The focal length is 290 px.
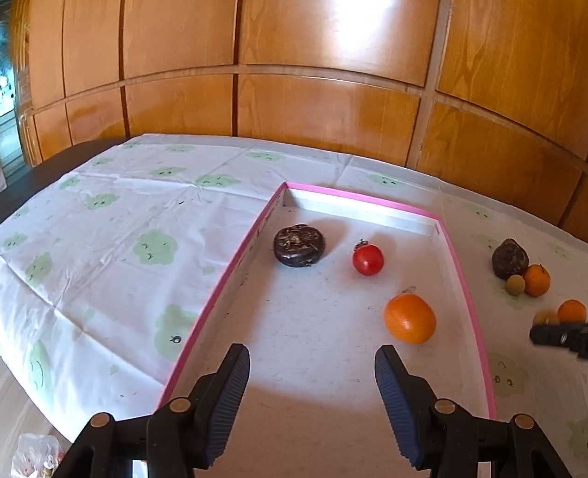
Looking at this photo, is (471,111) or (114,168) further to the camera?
(114,168)

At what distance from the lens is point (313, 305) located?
0.217m

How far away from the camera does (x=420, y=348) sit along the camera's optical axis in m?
0.188

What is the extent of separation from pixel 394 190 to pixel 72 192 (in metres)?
0.552

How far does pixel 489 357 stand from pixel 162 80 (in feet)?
2.662

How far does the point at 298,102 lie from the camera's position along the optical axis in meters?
0.530

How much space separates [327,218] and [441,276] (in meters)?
0.141

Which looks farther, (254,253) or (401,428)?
(254,253)

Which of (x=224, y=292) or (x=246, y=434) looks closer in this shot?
(x=246, y=434)

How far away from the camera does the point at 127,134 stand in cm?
71.1

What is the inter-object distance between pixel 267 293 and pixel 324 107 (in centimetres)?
43.3

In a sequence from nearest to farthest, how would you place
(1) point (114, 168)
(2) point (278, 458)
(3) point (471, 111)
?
(2) point (278, 458)
(3) point (471, 111)
(1) point (114, 168)

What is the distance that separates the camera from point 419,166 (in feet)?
1.703

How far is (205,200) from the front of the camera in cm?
35.2

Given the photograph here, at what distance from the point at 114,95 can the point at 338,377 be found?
904mm

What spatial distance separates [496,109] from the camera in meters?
0.393

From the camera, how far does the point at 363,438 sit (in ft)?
0.437

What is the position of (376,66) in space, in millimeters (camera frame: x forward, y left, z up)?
(442, -143, 323)

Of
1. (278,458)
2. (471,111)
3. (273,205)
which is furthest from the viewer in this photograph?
(471,111)

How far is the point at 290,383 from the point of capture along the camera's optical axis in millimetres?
163

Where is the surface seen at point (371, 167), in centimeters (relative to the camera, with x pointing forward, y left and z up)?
(48.3, -13.6, 13.0)

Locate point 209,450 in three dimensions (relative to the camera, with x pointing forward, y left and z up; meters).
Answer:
(0.058, 0.024, -0.055)

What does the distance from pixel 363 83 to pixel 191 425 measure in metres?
0.559
